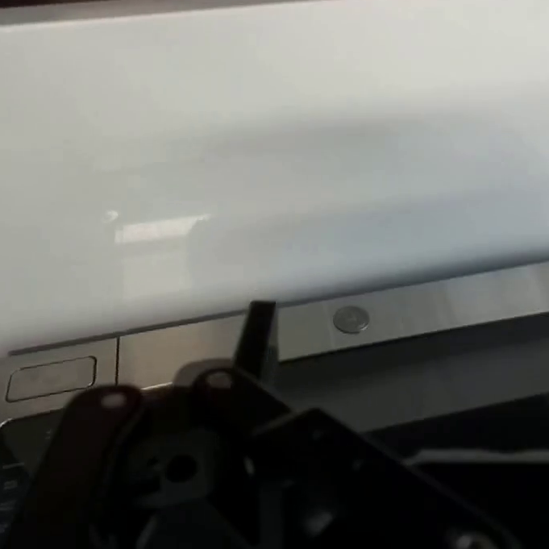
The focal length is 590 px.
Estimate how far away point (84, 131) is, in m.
0.399
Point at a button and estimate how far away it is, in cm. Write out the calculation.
Pixel: (60, 376)
Opposite edges: (8, 386), (94, 371)
Apparent span = √((94 - 8)² + (386 - 371)²) = 87 px
Real span ≈ 6.9 cm
Distance = focal length × real span / apparent span = 590 × 6.9 / 87 = 46.8 cm
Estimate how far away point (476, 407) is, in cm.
45.4
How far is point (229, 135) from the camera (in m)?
0.422
